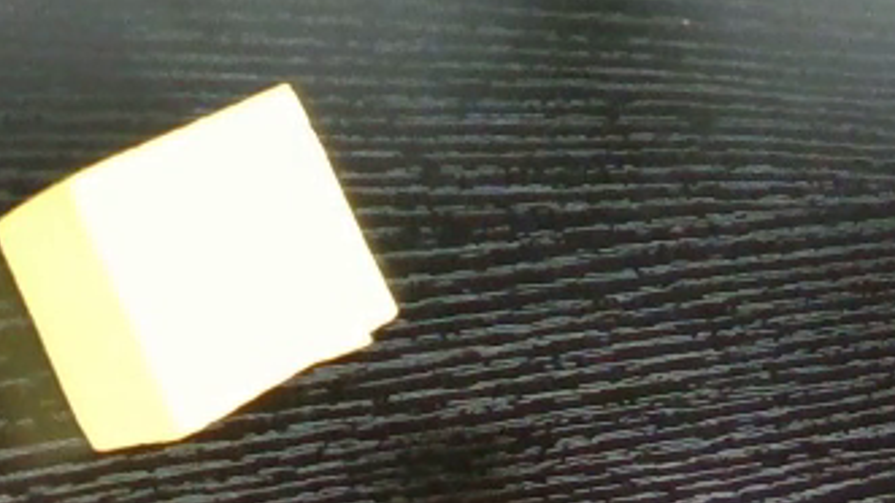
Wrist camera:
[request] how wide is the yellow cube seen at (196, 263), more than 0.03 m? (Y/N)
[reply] Y
